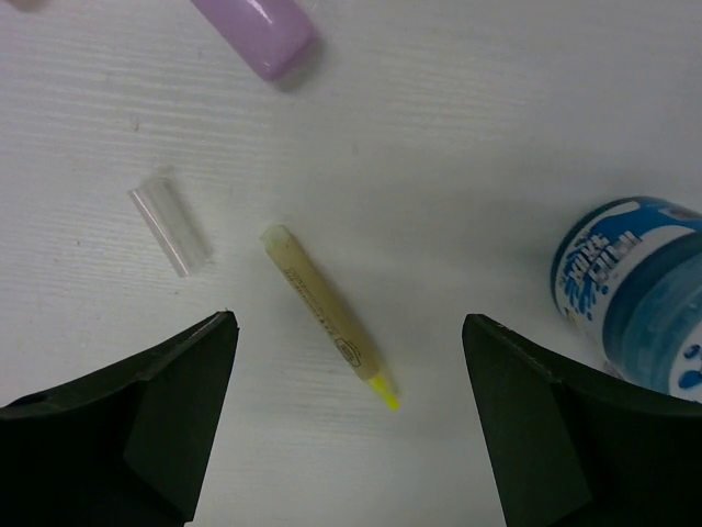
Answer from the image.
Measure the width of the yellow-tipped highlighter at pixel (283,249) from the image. 1.3 centimeters
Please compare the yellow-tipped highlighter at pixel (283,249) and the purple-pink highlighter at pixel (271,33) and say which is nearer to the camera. The purple-pink highlighter
